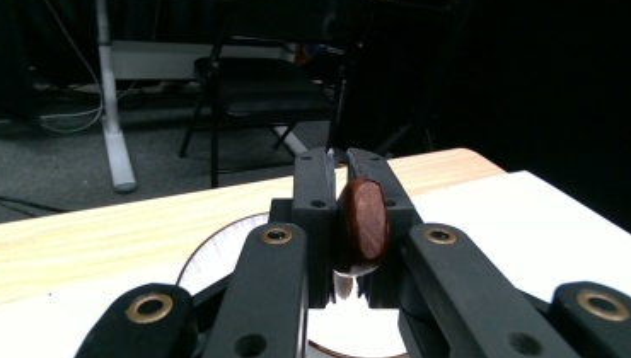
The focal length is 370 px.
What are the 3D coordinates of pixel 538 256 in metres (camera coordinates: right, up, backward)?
(0.230, -0.080, -0.382)

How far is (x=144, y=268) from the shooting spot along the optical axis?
0.954 ft

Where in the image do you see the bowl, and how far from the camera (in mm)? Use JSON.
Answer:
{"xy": [217, 258], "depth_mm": 261}

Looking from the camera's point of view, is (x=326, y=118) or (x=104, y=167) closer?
(x=326, y=118)

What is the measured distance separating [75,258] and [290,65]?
1.166 metres

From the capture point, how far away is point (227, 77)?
1.124m

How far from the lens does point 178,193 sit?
1284 millimetres

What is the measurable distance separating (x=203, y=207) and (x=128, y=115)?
1.486 meters

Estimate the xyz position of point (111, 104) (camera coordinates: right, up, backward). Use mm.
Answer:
(-758, 276, -1363)

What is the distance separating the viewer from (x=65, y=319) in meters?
0.225

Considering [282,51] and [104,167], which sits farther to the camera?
[282,51]

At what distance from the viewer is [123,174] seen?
1.237 m

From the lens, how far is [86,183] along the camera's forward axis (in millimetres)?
1223

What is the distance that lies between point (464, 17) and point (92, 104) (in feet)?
4.957

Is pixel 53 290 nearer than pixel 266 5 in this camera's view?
Yes

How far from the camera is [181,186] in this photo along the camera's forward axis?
1.316m

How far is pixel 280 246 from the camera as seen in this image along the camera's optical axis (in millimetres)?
72

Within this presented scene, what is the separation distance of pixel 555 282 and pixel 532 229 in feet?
0.265
